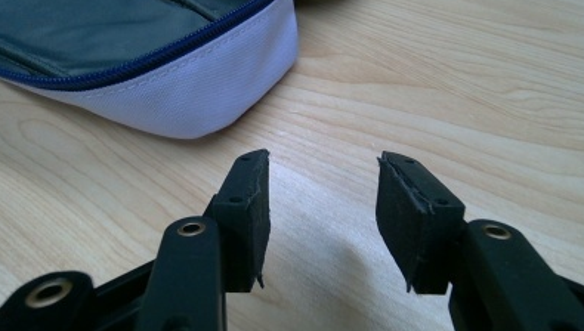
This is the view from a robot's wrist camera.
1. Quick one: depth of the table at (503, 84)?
173 mm.
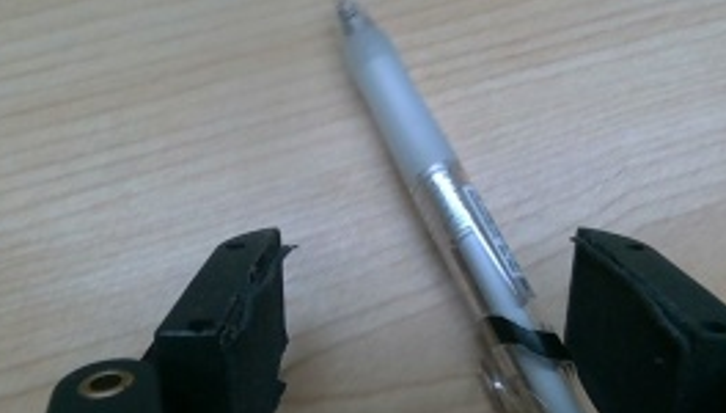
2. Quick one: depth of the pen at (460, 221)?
116 mm.
